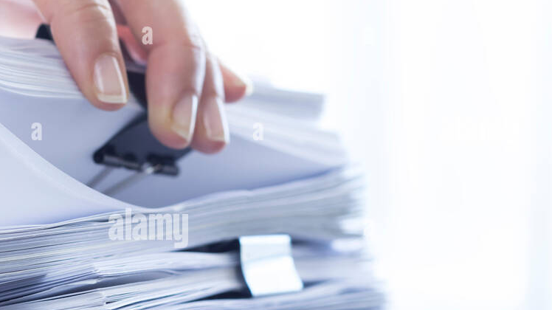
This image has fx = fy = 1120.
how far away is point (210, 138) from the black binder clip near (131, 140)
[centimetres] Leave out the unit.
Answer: 2.1
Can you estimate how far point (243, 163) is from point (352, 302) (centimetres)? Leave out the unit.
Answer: 5.0
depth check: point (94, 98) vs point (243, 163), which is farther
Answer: point (243, 163)
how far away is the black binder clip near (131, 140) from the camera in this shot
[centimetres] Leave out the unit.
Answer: 29.4
